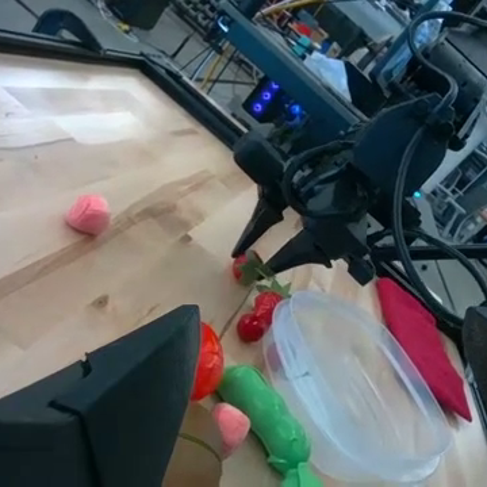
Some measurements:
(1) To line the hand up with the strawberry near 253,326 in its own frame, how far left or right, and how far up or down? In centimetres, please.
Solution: Left: 4.9 centimetres and down: 15.3 centimetres
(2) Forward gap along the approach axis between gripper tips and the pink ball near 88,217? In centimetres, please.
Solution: ~25.3 centimetres
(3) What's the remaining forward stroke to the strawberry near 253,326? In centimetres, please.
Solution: ~26.2 centimetres
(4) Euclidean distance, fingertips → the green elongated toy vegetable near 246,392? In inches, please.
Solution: ~9.3 inches
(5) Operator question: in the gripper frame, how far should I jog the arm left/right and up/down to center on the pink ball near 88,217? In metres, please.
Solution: Left: 0.183 metres and down: 0.044 metres
